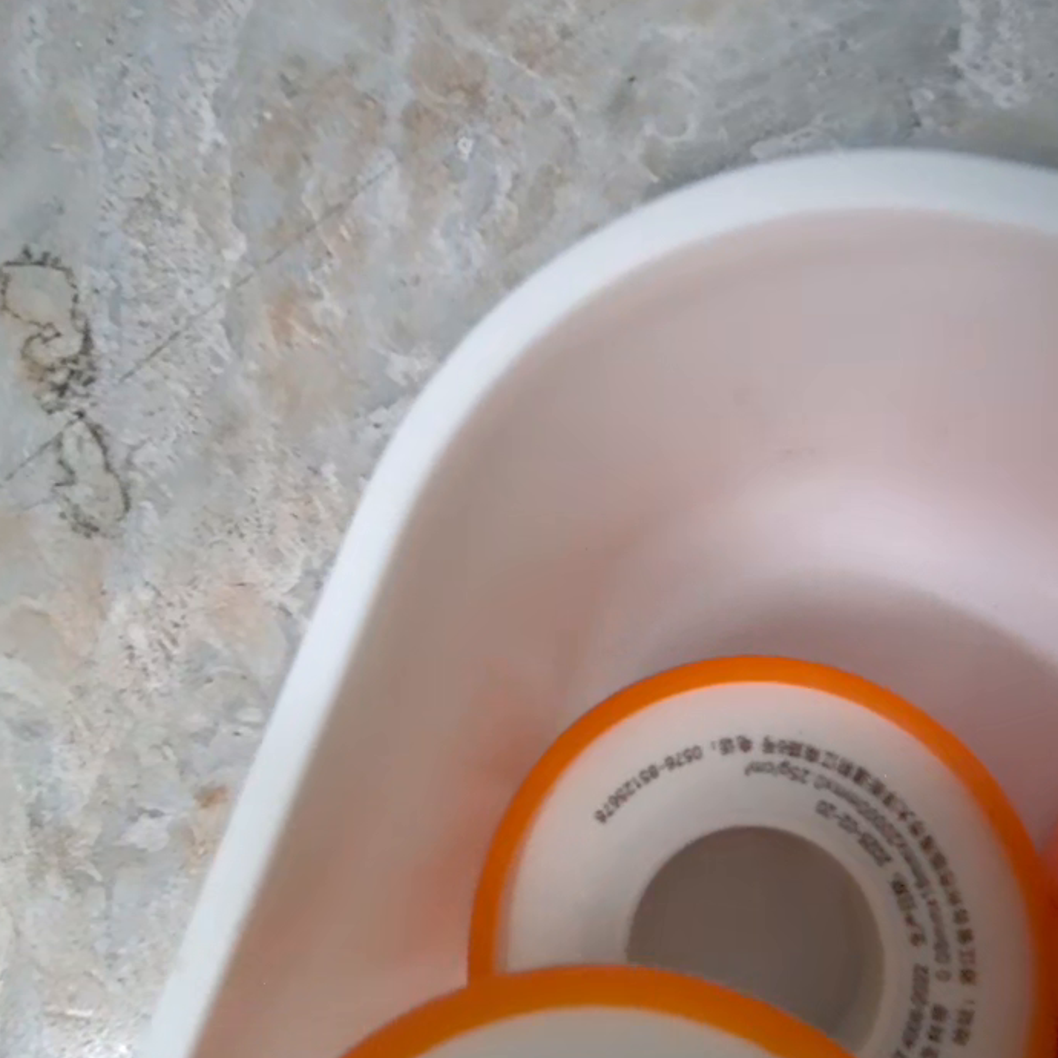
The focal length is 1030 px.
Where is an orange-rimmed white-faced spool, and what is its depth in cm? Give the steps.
Location: (765, 767)
Edge pixels: (535, 769), (1041, 986)
Size in the image = √((1041 - 535)² + (986 - 769)²) = 551 px
Actual size ≈ 6.1 cm
Depth = focal length × actual size / size in the image = 1030 × 6.1 / 551 = 11.4 cm
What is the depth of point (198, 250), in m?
0.189
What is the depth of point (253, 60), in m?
0.193
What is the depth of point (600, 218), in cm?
17.6
